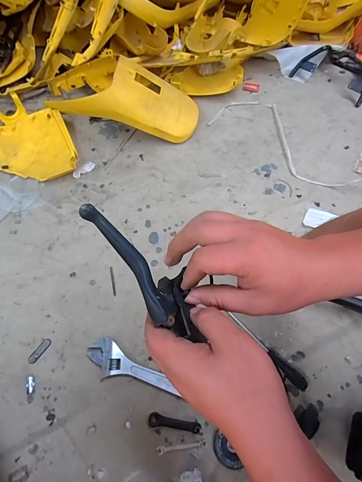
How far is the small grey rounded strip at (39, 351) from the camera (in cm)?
73.9
